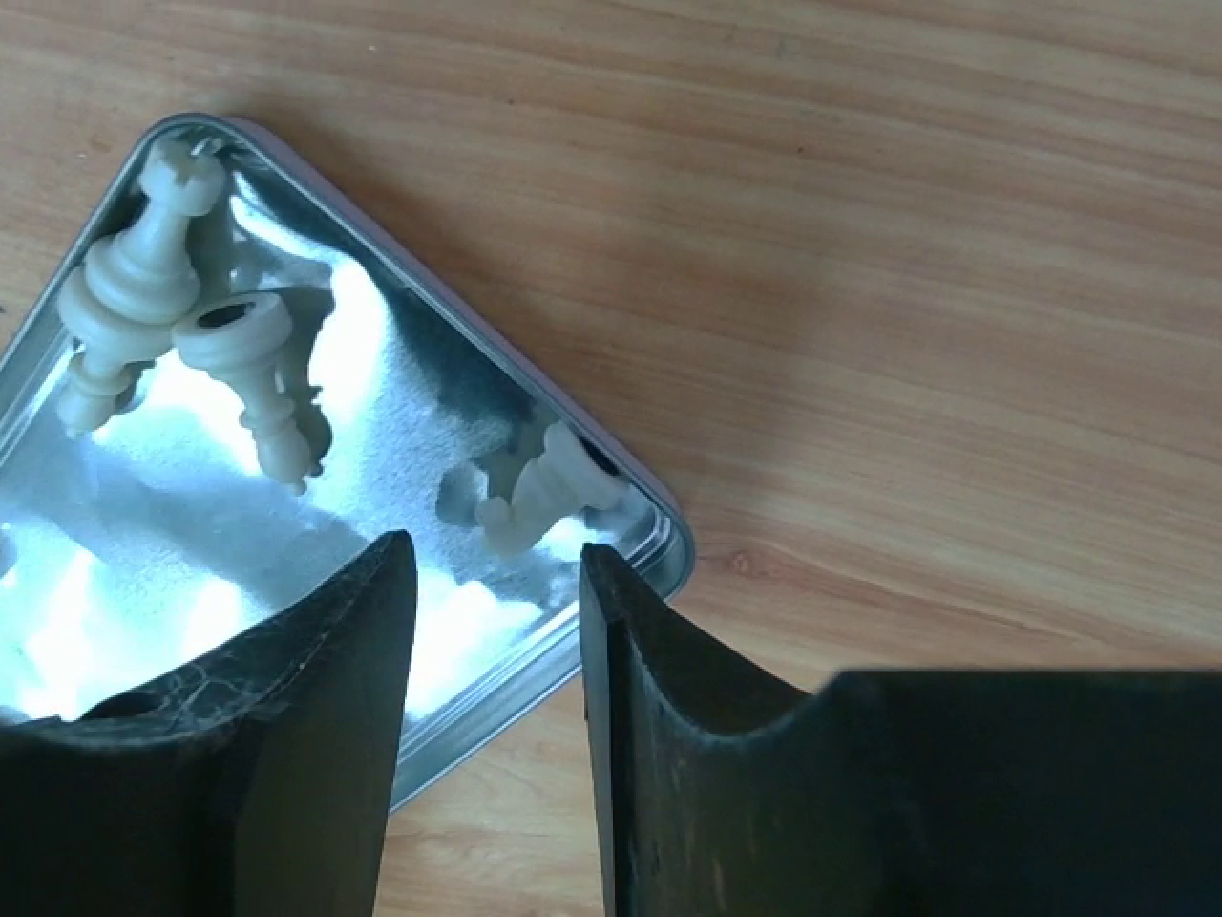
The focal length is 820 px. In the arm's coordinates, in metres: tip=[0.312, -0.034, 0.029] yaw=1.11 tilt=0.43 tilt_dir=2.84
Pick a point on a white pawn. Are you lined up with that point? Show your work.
White pawn: pixel (566, 486)
Spot straight below the gripper: (500, 520)
Error right in the image ~ 0.013 m
Error up in the image ~ 0.008 m
Image right, in the arm's axes = (cos(yaw), sin(yaw)) = (cos(1.11), sin(1.11)) = (0.445, 0.896)
Image up, in the arm's axes = (-sin(yaw), cos(yaw)) = (-0.896, 0.445)
Move = error right * image right + error up * image up = 0.013 * (0.445, 0.896) + 0.008 * (-0.896, 0.445) = (-0.001, 0.015) m
New position = tip + move = (0.312, -0.034) + (-0.001, 0.015) = (0.311, -0.019) m
Length of the move = sqrt((-0.001)**2 + 0.015**2) = 0.015 m
Lined up (within 0.02 m)? 0.015 < 0.02, so yes
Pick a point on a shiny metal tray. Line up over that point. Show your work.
Shiny metal tray: pixel (138, 549)
Spot straight below the gripper: (500, 520)
Error right in the image ~ -0.078 m
Error up in the image ~ -0.012 m
Image right, in the arm's axes = (cos(yaw), sin(yaw)) = (cos(1.11), sin(1.11)) = (0.445, 0.896)
Image up, in the arm's axes = (-sin(yaw), cos(yaw)) = (-0.896, 0.445)
Move = error right * image right + error up * image up = -0.078 * (0.445, 0.896) + (-0.012) * (-0.896, 0.445) = (-0.024, -0.075) m
New position = tip + move = (0.312, -0.034) + (-0.024, -0.075) = (0.288, -0.109) m
Length of the move = sqrt((-0.024)**2 + (-0.075)**2) = 0.079 m
Already lined up (within 0.02 m)? 0.079 >= 0.02, so no
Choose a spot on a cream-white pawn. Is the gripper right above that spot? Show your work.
Cream-white pawn: pixel (126, 297)
Spot straight below the gripper: (500, 520)
Error right in the image ~ -0.058 m
Error up in the image ~ 0.047 m
Image right, in the arm's axes = (cos(yaw), sin(yaw)) = (cos(1.11), sin(1.11)) = (0.445, 0.896)
Image up, in the arm's axes = (-sin(yaw), cos(yaw)) = (-0.896, 0.445)
Move = error right * image right + error up * image up = -0.058 * (0.445, 0.896) + 0.047 * (-0.896, 0.445) = (-0.068, -0.031) m
New position = tip + move = (0.312, -0.034) + (-0.068, -0.031) = (0.244, -0.065) m
Length of the move = sqrt((-0.068)**2 + (-0.031)**2) = 0.075 m
Lined up (within 0.02 m)? 0.075 >= 0.02, so no
